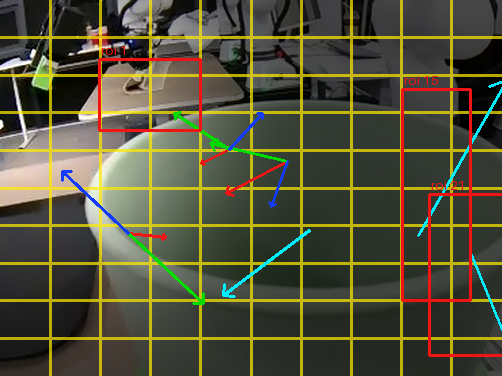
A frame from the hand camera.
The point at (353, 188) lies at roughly 0.4 feet from the camera.
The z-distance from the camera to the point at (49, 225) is 2.0 feet.
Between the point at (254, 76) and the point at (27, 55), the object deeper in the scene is the point at (27, 55).
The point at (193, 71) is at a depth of 7.0 feet.
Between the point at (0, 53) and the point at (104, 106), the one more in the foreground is the point at (104, 106).
